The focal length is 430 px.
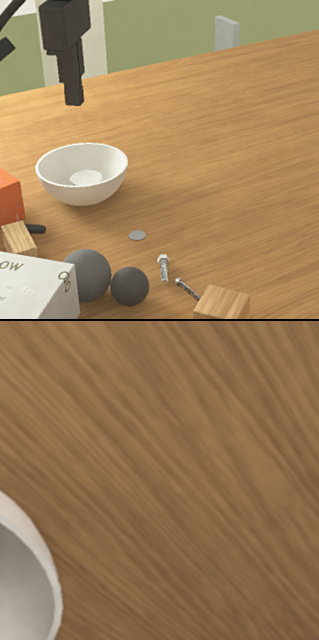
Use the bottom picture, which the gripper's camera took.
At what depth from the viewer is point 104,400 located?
0.18 meters

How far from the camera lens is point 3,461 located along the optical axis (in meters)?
0.19

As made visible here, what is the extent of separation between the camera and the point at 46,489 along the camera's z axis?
0.654 feet

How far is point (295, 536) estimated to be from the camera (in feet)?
0.81

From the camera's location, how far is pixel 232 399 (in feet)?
0.64

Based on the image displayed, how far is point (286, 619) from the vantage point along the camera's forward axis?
288 millimetres

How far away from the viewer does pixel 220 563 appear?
24.9cm

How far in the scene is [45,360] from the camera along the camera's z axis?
0.551ft
